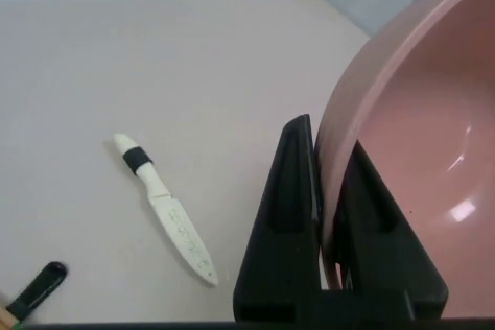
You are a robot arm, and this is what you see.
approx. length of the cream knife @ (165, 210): 0.176 m.
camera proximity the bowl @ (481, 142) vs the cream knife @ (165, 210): The bowl.
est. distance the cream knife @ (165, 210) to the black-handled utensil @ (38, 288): 0.110 m.
